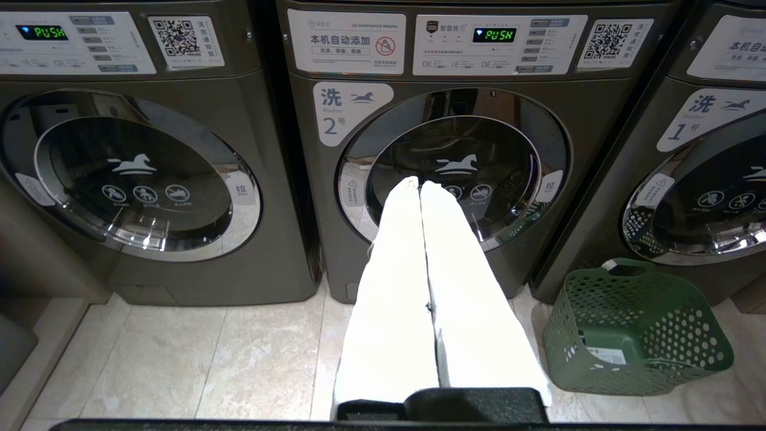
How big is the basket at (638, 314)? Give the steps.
True size: about 40.2 cm
Opposite edges: (638, 261), (638, 395)
Size in pixels = 395 - 261 = 134 px
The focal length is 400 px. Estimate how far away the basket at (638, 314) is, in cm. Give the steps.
Depth = focal length * true size / size in pixels = 400 * 40.2 / 134 = 120.0 cm
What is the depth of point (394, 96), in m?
0.748
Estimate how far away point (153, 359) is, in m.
1.270
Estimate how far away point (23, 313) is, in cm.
132.3
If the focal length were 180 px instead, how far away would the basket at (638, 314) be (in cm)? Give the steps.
Depth = focal length * true size / size in pixels = 180 * 40.2 / 134 = 54.0 cm
